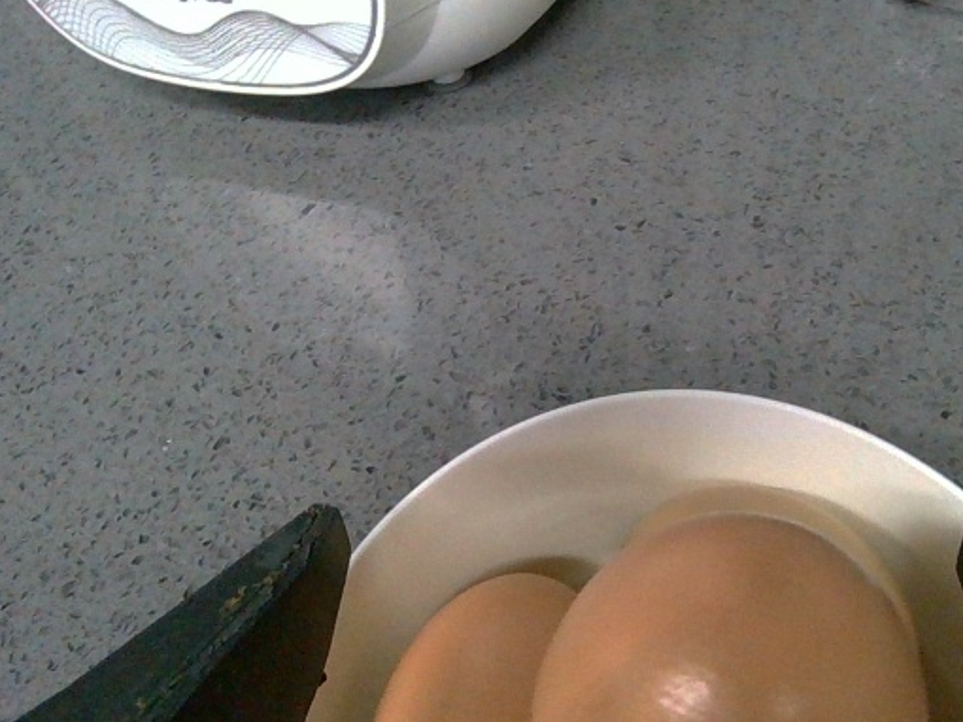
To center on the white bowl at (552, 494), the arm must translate left.
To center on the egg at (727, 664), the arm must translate right.
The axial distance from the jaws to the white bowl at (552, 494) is 28 mm.
